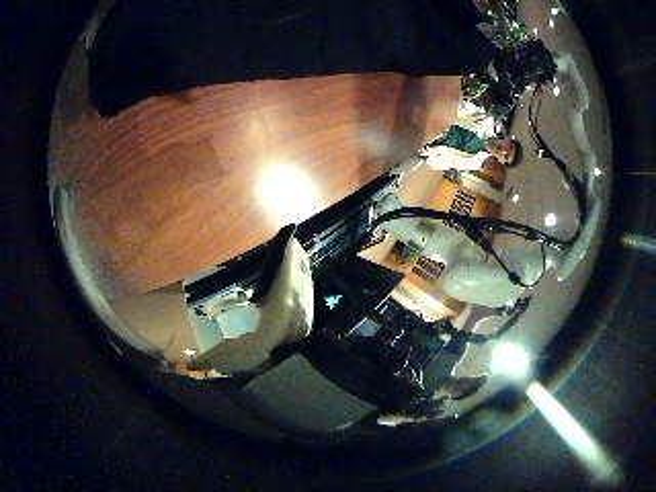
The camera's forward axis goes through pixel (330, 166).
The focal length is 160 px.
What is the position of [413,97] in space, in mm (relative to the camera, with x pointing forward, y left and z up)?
(232, -141, 117)

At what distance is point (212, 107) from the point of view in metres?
0.078

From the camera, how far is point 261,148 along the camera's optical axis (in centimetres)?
11.0

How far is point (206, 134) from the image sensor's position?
0.265ft

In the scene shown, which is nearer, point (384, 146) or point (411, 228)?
point (384, 146)

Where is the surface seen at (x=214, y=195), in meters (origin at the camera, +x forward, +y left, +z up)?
(0.097, 0.086, -0.022)

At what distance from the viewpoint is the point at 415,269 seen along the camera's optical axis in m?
3.604

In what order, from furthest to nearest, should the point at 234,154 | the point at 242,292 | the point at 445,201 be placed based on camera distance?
the point at 445,201 > the point at 242,292 > the point at 234,154

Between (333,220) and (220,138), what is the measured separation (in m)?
0.271

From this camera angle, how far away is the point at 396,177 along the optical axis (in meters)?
0.423

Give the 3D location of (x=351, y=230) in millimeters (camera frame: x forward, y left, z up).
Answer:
(373, -54, -163)

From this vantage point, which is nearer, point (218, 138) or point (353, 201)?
point (218, 138)

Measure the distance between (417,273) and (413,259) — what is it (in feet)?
1.750

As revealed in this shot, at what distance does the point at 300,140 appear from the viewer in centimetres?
12.9

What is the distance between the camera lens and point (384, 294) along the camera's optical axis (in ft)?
0.989

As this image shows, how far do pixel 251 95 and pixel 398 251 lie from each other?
5.123 meters

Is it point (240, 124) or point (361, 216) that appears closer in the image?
point (240, 124)

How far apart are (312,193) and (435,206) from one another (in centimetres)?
583.9

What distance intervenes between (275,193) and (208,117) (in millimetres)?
82

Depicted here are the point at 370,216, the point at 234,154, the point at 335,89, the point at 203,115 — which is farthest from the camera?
the point at 370,216

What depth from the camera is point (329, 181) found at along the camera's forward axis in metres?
0.172

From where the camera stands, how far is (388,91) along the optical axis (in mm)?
183
